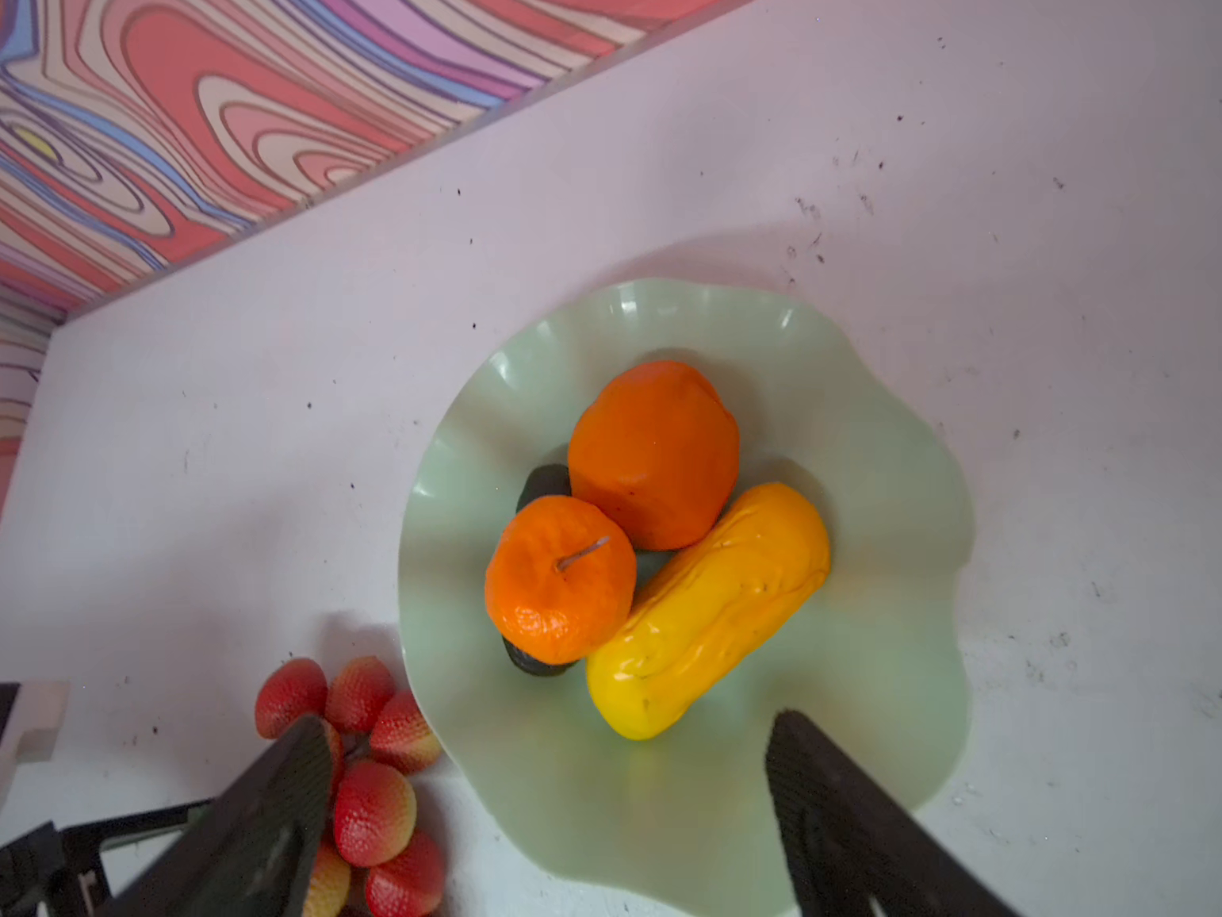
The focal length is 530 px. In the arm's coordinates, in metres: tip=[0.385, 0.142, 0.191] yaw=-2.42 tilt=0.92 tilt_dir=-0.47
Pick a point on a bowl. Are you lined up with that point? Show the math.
Bowl: pixel (653, 819)
Going straight down, the gripper lands at: (690, 695)
Error right in the image ≈ -0.017 m
Error up in the image ≈ -0.040 m
Image right, in the arm's axes = (cos(yaw), sin(yaw)) = (cos(-2.42), sin(-2.42)) = (-0.751, -0.661)
Image up, in the arm's axes = (-sin(yaw), cos(yaw)) = (0.661, -0.751)
Move = error right × image right + error up × image up = -0.017 × (-0.751, -0.661) + (-0.040) × (0.661, -0.751) = (-0.014, 0.041) m
New position = tip + move = (0.385, 0.142) + (-0.014, 0.041) = (0.371, 0.183) m
Distance to move = √((-0.014)² + 0.041²) = 0.043 m
Lined up (within 0.02 m)? 0.043 ≥ 0.02, so no
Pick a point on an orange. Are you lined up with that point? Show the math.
Orange: pixel (658, 435)
Going straight down, the gripper lands at: (690, 695)
Error right in the image ≈ 0.005 m (measured in the arm's xy plane; from this camera angle, the point appears left of the landing spot)
Error up in the image ≈ 0.089 m
Image right, in the arm's axes = (cos(yaw), sin(yaw)) = (cos(-2.42), sin(-2.42)) = (-0.751, -0.661)
Image up, in the arm's axes = (-sin(yaw), cos(yaw)) = (0.661, -0.751)
Move = error right × image right + error up × image up = 0.005 × (-0.751, -0.661) + 0.089 × (0.661, -0.751) = (0.055, -0.070) m
New position = tip + move = (0.385, 0.142) + (0.055, -0.070) = (0.440, 0.072) m
Distance to move = √(0.055² + (-0.070)²) = 0.089 m
Lined up (within 0.02 m)? 0.089 ≥ 0.02, so no
